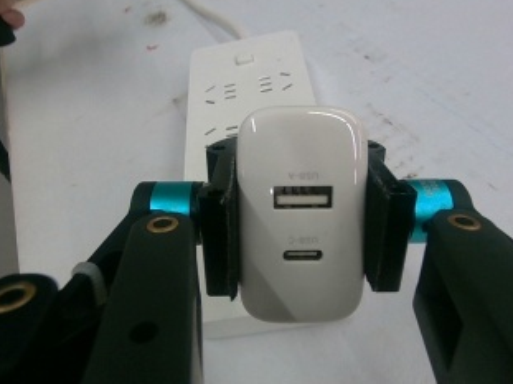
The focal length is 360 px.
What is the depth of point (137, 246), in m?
0.069
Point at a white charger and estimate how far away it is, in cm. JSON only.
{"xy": [301, 142], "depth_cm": 9.5}
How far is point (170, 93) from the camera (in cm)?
30.7
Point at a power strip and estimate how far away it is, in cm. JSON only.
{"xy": [249, 76], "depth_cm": 25.6}
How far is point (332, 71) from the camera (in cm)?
28.9
